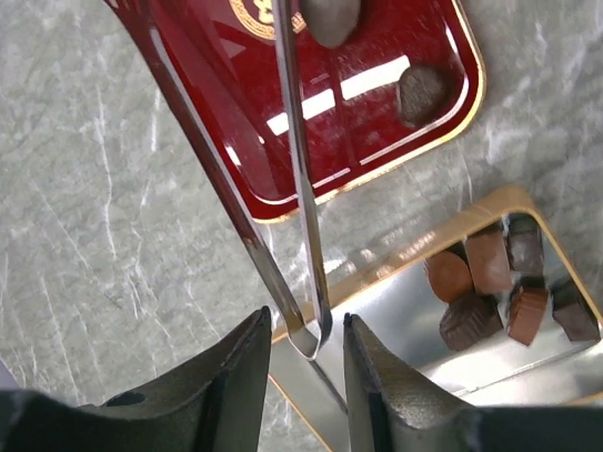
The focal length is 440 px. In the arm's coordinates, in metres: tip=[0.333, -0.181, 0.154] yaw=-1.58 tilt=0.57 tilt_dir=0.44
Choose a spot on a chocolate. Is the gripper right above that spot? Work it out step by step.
Chocolate: pixel (448, 271)
Spot straight below the gripper: (377, 219)
Error right in the picture ≈ 0.046 m
Error up in the picture ≈ -0.024 m
Picture right, in the arm's axes = (cos(yaw), sin(yaw)) = (cos(-1.58), sin(-1.58)) = (-0.009, -1.000)
Picture up, in the arm's axes = (-sin(yaw), cos(yaw)) = (1.000, -0.009)
Move = error right × picture right + error up × picture up = 0.046 × (-0.009, -1.000) + (-0.024) × (1.000, -0.009) = (-0.024, -0.046) m
Goal = tip + move = (0.333, -0.181) + (-0.024, -0.046) = (0.309, -0.227) m
Distance to move = √((-0.024)² + (-0.046)²) = 0.052 m
Lined up (within 0.02 m)? 0.052 ≥ 0.02, so no
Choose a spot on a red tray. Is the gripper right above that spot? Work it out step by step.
Red tray: pixel (212, 44)
Spot straight below the gripper: (377, 219)
Error right in the picture ≈ -0.106 m
Error up in the picture ≈ 0.102 m
Picture right, in the arm's axes = (cos(yaw), sin(yaw)) = (cos(-1.58), sin(-1.58)) = (-0.009, -1.000)
Picture up, in the arm's axes = (-sin(yaw), cos(yaw)) = (1.000, -0.009)
Move = error right × picture right + error up × picture up = -0.106 × (-0.009, -1.000) + 0.102 × (1.000, -0.009) = (0.103, 0.105) m
Goal = tip + move = (0.333, -0.181) + (0.103, 0.105) = (0.436, -0.076) m
Distance to move = √(0.103² + 0.105²) = 0.147 m
Lined up (within 0.02 m)? 0.147 ≥ 0.02, so no
